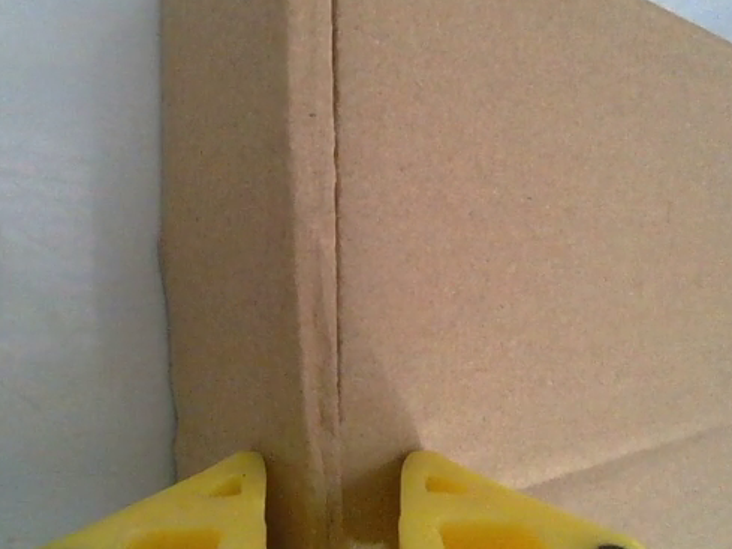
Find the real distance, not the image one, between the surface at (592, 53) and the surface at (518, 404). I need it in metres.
0.072

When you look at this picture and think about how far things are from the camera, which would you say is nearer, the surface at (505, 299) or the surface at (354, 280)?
surface at (354, 280)

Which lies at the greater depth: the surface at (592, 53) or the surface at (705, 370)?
surface at (705, 370)

